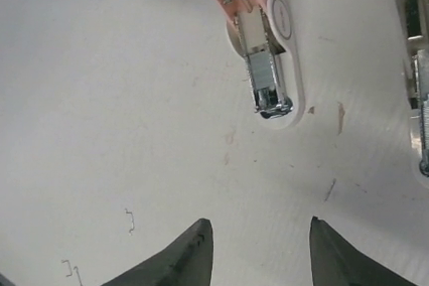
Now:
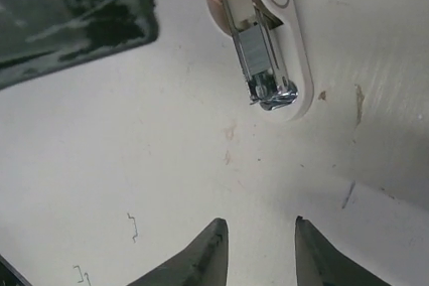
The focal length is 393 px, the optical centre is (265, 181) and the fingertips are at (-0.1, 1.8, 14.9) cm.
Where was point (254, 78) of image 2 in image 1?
[257, 92]
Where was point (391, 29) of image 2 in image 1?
[367, 62]
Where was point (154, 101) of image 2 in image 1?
[159, 108]
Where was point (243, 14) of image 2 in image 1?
[254, 42]
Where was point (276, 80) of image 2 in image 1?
[277, 94]
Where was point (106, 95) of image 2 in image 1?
[110, 101]
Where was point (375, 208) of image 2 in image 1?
[351, 200]
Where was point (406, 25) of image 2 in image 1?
[379, 60]
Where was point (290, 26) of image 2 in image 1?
[291, 54]
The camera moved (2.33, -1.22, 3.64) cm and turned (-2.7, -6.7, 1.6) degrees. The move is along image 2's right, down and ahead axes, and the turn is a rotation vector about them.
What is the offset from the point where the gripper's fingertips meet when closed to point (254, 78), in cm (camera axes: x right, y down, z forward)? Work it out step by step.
Same point in image 1: (257, 92)
Lens distortion: small
Without the rotation = (257, 92) rotated by (2.7, 6.7, -1.6) degrees = (300, 71)
Shift in x = 300 - 254 = 46 px
Pixels from centre = 300 - 265 = 35 px
Depth = (focal length * move right - pixels from centre * move ahead) / shift = (393 * 2.33 - 35 * 3.64) / 46 = (915.69 - 127.4) / 46 = 788.29 / 46 = 17.1 cm
Right of the camera = (x - centre x) * depth / focal length = (254 - 265) * 17.1 / 393 = -0.5 cm
Down from the camera = (y - centre y) * depth / focal length = (78 - 181) * 17.1 / 393 = -4.5 cm
Offset = (right, down, depth) - fingertips = (-0.5, -4.5, 17.1) - (-0.1, 1.8, 14.9) = (-0.4, -6.3, 2.2) cm
Would closing now pinch that exact spot? no
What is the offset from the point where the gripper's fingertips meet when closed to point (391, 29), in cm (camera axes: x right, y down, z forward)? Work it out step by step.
Same point in image 1: (367, 62)
Lens distortion: small
Without the rotation = (367, 62) rotated by (2.7, 6.7, -1.6) degrees = (416, 33)
Shift in x = 416 - 391 = 25 px
Pixels from centre = 416 - 265 = 151 px
Depth = (focal length * move right - pixels from centre * move ahead) / shift = (393 * 2.33 - 151 * 3.64) / 25 = (915.69 - 549.64) / 25 = 366.05 / 25 = 14.6 cm
Right of the camera = (x - centre x) * depth / focal length = (391 - 265) * 14.6 / 393 = 4.7 cm
Down from the camera = (y - centre y) * depth / focal length = (29 - 181) * 14.6 / 393 = -5.6 cm
Offset = (right, down, depth) - fingertips = (4.7, -5.6, 14.6) - (-0.1, 1.8, 14.9) = (4.8, -7.4, -0.3) cm
Would closing now pinch that exact spot? no
